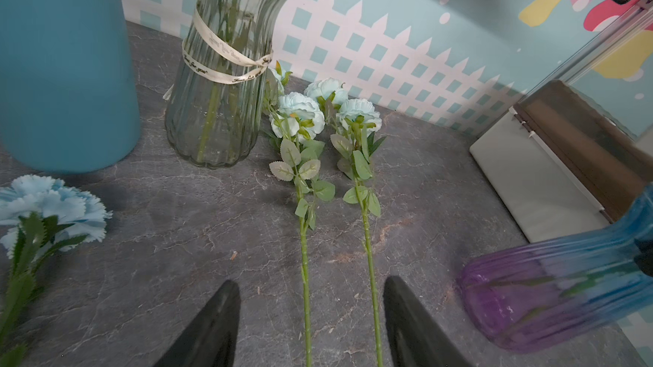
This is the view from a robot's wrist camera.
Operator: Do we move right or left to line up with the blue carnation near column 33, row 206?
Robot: Left, as far as I can tell.
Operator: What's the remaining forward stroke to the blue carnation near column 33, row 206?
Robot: Approximately 0.07 m.
